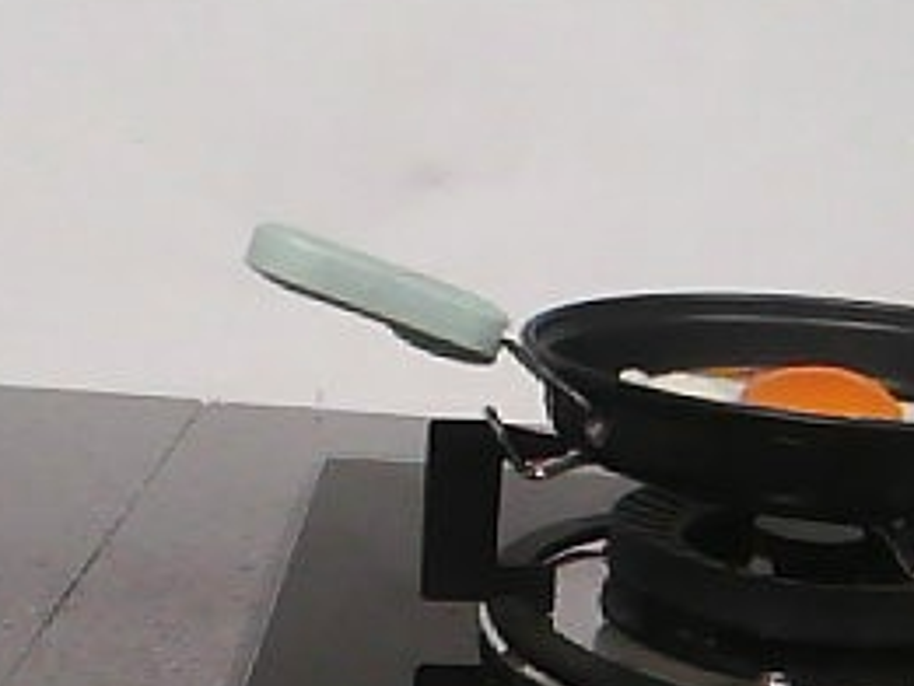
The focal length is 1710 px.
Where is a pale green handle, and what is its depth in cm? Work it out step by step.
Pixel: (446, 320)
Edges: (249, 241), (503, 343)
Apparent span = √((503 − 249)² + (343 − 241)²) = 274 px
True span ≈ 6.4 cm
Depth = focal length × true span / apparent span = 1710 × 6.4 / 274 = 39.9 cm
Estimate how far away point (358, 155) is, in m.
0.71
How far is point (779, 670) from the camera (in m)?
0.43
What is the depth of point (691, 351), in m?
0.51
